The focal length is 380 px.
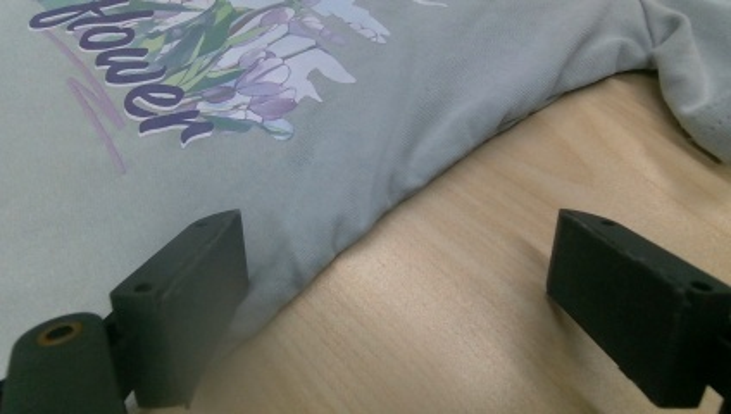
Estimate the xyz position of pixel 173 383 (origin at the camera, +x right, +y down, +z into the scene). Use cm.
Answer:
(-3.2, 3.0, 6.2)

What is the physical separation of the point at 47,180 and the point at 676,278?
164 mm

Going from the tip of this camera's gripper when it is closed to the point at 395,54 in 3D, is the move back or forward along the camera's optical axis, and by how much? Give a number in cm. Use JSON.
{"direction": "forward", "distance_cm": 3.0}

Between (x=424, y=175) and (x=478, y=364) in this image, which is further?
(x=424, y=175)

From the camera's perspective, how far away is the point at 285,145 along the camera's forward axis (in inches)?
4.85

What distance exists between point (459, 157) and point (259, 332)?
0.079m

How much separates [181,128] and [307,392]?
0.310 feet

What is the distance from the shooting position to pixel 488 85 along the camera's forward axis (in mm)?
127

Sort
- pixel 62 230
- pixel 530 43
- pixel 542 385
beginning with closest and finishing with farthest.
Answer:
pixel 542 385 → pixel 62 230 → pixel 530 43

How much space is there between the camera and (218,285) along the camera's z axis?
0.075 meters

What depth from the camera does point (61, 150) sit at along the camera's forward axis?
125 millimetres

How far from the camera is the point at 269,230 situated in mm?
110

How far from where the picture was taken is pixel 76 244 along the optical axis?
0.356ft

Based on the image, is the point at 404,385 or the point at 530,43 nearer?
the point at 404,385

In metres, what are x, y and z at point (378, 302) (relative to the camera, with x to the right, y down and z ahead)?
(0.004, 0.026, 0.100)

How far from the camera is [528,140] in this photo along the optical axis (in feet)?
0.409

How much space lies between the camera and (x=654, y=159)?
12.0 cm

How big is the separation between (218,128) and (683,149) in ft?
0.509

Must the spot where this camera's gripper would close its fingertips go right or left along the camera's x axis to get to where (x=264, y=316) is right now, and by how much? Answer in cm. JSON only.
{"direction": "left", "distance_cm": 3.5}

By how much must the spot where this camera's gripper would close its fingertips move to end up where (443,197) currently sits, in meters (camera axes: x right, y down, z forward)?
(0.015, -0.009, 0.002)

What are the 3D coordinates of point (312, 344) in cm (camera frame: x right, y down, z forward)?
(-1.3, 3.5, 9.5)

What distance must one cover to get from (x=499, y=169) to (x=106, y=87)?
0.473ft

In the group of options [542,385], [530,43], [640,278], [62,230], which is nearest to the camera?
[640,278]

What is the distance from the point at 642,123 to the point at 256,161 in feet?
0.431

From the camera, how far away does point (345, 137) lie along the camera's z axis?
12.3 centimetres

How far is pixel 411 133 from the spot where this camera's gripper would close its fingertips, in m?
0.030

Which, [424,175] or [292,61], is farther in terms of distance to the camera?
[292,61]
